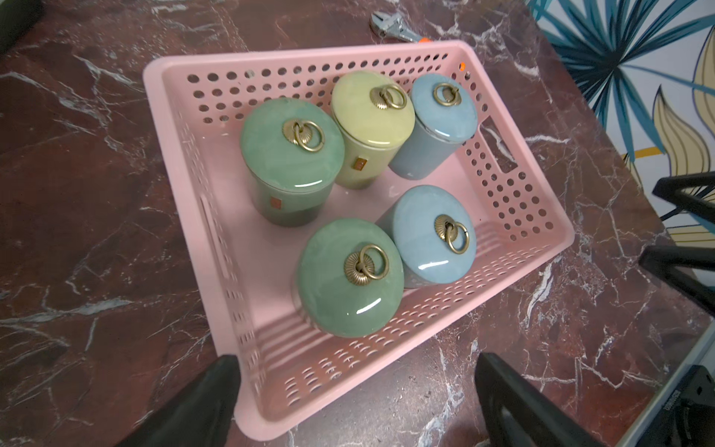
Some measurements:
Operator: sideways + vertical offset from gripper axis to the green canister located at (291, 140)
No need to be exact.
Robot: left 2 in, up 2 in
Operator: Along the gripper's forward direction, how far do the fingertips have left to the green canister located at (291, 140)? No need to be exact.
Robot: 5 in
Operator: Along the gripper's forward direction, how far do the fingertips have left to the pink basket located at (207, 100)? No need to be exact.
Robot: 7 in
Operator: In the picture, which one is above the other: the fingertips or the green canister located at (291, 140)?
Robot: the green canister located at (291, 140)
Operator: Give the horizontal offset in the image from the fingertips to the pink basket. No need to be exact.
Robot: left 5 in
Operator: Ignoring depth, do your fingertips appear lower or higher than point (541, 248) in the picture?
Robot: lower
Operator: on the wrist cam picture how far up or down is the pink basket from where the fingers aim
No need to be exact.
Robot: up 3 in
